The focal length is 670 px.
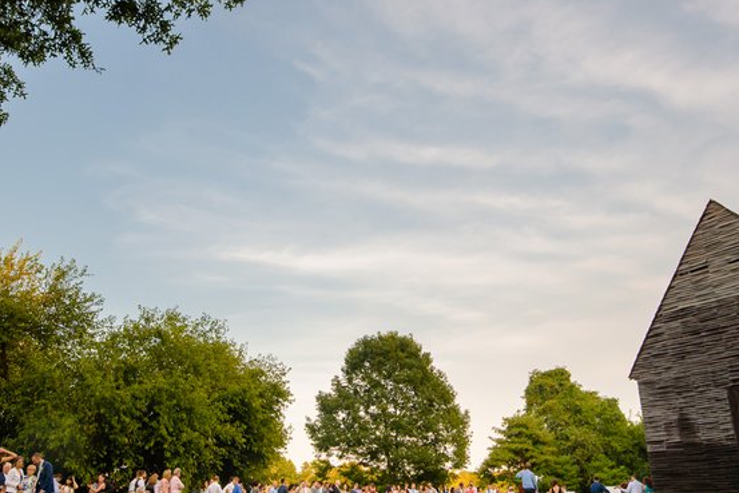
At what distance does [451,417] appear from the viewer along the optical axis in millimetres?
63889

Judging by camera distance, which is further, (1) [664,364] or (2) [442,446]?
(2) [442,446]

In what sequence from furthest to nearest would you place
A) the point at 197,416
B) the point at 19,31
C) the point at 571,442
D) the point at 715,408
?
1. the point at 571,442
2. the point at 197,416
3. the point at 715,408
4. the point at 19,31

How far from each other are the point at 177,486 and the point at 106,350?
1786cm

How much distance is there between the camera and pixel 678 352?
27695mm

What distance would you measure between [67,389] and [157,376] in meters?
5.71

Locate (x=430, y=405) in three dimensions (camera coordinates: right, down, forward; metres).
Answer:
(5.84, 14.89, 63.82)

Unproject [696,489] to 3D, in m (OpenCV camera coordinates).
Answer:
(12.73, 9.43, 26.07)

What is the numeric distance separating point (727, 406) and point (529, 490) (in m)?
8.44

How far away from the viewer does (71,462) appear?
36148 mm

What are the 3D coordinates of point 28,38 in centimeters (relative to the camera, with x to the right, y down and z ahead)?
(-591, -363, 1178)

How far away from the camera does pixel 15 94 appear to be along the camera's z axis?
13798 millimetres

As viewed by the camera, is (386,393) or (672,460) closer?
(672,460)

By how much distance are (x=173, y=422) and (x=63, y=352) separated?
7.24 m

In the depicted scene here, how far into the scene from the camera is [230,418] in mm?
49013

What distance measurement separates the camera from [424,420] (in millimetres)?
62309

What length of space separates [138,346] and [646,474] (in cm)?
4461

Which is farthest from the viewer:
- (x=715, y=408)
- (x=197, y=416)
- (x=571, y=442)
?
(x=571, y=442)

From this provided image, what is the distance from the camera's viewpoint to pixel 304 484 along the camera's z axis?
1294 inches

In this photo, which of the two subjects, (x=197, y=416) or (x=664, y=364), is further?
(x=197, y=416)

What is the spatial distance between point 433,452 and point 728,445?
37817 mm

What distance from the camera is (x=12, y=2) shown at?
425 inches

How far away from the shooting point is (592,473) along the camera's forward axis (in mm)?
60482
